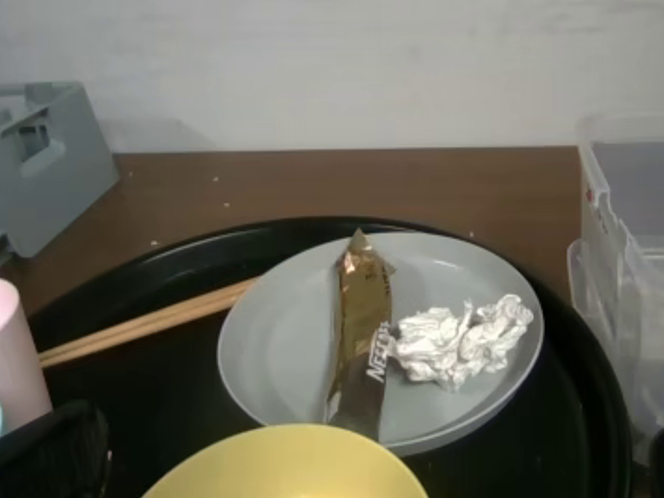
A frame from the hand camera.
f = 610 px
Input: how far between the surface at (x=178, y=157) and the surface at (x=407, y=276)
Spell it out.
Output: thirty-six centimetres
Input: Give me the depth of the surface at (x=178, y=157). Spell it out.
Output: sixty-eight centimetres
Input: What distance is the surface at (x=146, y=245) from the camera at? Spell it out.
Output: fifty-two centimetres
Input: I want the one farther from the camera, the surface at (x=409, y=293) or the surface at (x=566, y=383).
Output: the surface at (x=409, y=293)
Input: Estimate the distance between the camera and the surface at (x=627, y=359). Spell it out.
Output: twenty-eight centimetres
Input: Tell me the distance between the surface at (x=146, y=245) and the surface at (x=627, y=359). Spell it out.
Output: thirty-eight centimetres
